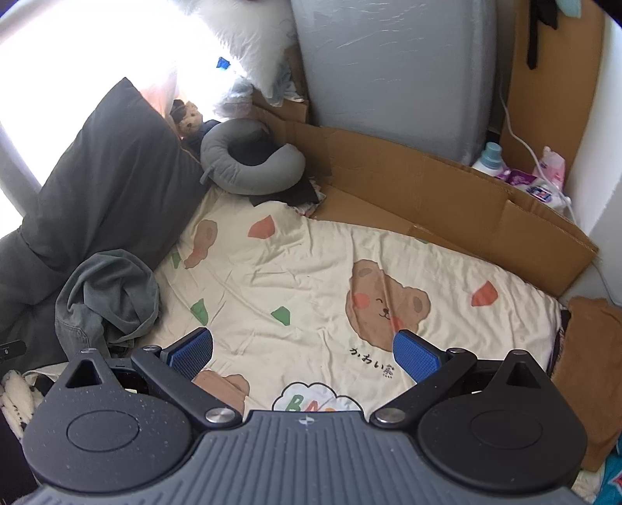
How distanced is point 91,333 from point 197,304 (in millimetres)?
274

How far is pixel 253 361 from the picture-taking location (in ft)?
1.885

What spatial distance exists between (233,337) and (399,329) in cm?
35.0

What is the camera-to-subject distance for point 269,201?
0.742 metres

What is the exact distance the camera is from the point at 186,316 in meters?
0.653

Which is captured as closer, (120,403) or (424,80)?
(120,403)

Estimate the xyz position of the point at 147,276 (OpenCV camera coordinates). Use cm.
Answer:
(-41.1, 2.5, 67.8)

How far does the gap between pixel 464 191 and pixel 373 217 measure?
0.270 meters

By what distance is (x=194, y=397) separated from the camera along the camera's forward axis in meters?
0.064

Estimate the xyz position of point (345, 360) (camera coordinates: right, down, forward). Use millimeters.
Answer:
(74, 181, 542)

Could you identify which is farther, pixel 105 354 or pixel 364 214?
pixel 364 214

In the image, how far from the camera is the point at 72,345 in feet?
1.622

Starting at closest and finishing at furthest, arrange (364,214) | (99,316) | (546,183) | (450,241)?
1. (546,183)
2. (99,316)
3. (450,241)
4. (364,214)

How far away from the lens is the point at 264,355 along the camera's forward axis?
0.578 m

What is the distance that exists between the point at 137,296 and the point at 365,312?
54.5cm

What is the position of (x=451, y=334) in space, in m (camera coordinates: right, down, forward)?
(0.290, 0.136, 0.526)

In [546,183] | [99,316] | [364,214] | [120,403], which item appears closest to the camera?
[120,403]

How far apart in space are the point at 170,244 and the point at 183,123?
0.350 metres

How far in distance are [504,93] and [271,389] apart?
3.120 feet

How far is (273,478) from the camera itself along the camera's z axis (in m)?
0.041

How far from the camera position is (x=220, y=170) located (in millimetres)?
708

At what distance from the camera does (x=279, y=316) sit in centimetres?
62.3
